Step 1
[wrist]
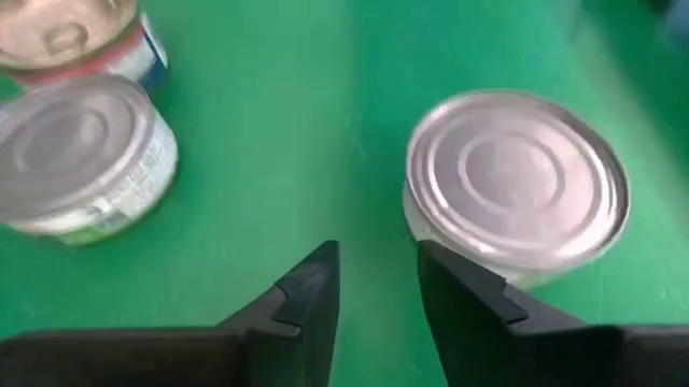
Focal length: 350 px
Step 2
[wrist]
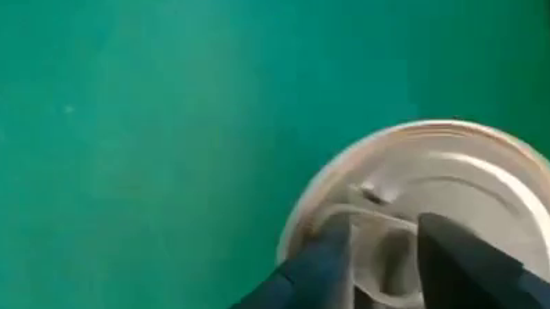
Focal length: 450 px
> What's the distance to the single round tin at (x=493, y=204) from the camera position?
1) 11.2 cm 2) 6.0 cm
1
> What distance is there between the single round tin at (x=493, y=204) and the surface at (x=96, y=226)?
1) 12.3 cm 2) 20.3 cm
1
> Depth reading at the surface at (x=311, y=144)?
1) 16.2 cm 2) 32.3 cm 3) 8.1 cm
1
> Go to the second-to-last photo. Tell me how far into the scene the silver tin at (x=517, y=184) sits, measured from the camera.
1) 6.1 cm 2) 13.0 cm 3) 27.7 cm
2
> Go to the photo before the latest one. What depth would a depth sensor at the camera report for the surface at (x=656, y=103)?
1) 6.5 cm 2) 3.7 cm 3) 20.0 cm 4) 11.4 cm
3
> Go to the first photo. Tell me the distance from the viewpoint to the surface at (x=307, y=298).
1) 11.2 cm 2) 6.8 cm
2
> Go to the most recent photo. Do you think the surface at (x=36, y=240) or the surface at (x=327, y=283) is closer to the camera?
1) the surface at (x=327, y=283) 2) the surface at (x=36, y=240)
1
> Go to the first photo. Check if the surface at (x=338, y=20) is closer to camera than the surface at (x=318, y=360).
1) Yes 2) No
2
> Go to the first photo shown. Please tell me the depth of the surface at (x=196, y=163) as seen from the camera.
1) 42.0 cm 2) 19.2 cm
2
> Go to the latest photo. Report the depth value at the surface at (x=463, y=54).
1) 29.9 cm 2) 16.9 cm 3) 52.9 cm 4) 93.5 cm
2
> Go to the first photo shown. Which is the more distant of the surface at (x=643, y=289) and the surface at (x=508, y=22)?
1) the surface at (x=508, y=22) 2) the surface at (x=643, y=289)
1
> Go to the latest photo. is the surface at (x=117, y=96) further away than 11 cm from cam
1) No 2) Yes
2
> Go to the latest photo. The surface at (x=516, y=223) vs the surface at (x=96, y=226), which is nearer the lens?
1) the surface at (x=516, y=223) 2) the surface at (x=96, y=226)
1
